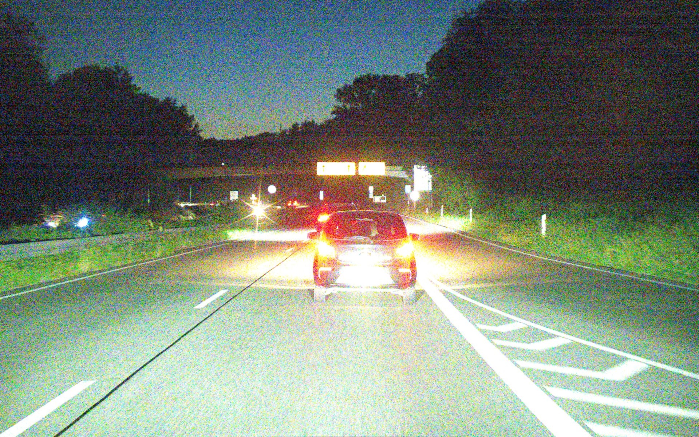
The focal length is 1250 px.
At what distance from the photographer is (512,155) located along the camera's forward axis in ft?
212

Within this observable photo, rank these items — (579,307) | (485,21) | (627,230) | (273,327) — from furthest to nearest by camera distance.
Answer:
(485,21) > (627,230) > (579,307) > (273,327)

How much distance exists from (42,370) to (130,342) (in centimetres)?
243

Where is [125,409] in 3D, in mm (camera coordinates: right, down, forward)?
(-1656, 1451, 9304)

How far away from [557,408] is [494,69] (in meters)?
67.4

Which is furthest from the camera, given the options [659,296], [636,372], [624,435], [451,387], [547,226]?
[547,226]

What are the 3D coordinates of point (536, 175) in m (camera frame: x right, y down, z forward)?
(9.62, -1.96, 63.48)

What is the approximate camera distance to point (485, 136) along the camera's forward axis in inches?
3067

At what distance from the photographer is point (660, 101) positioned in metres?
34.4

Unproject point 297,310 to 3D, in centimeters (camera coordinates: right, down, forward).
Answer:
(-73, 141, 1841)

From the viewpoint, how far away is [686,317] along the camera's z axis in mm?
17773

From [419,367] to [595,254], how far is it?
2274 cm

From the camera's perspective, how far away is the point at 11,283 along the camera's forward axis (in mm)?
22652

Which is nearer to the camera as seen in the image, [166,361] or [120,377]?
[120,377]

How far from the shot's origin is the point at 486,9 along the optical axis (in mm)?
77489

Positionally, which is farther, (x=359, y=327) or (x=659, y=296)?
(x=659, y=296)

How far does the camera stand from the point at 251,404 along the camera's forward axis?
9.68 m

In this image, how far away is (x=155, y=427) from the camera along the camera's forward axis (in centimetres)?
856

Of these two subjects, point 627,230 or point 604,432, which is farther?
point 627,230

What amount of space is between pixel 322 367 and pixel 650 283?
14.0 meters

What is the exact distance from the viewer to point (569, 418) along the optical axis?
30.2 ft

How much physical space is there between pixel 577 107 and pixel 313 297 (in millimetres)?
23491

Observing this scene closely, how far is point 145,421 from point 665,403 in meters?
4.18
